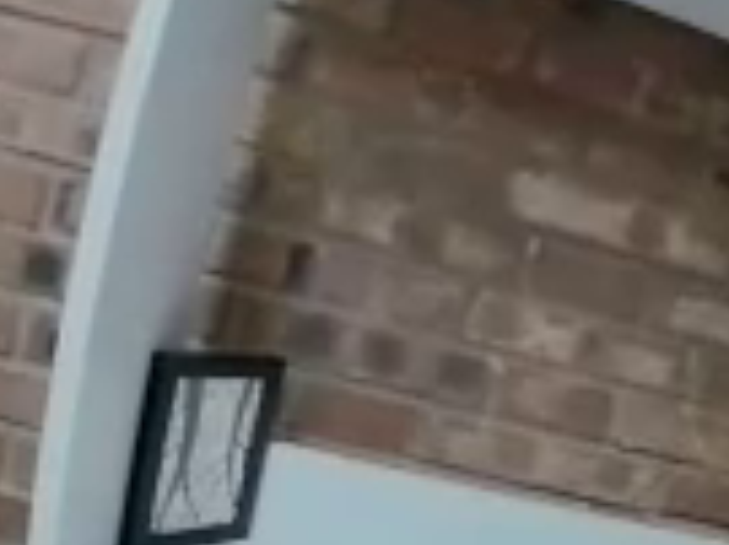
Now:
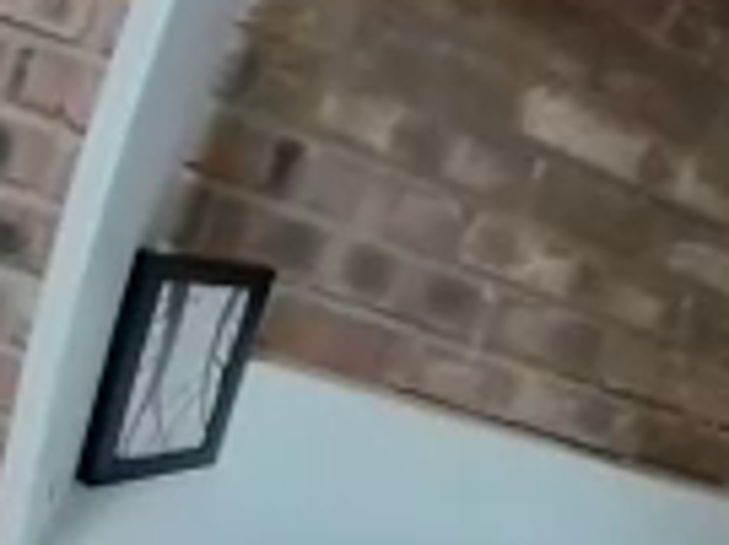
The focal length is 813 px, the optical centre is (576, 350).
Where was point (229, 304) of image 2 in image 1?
[245, 393]
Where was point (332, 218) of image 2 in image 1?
[345, 308]
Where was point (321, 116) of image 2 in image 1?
[327, 217]
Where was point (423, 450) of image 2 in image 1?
[440, 515]
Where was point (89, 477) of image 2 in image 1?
out of view
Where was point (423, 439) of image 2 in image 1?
[439, 505]
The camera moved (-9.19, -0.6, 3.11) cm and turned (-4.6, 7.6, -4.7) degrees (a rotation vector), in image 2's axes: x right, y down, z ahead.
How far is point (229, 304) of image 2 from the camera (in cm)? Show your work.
In image 1: (245, 393)
Lens distortion: too large to triangulate
Depth ≈ 51.8 cm
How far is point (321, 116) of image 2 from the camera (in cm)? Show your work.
In image 1: (327, 217)
Lens distortion: too large to triangulate
Depth ≈ 61.0 cm
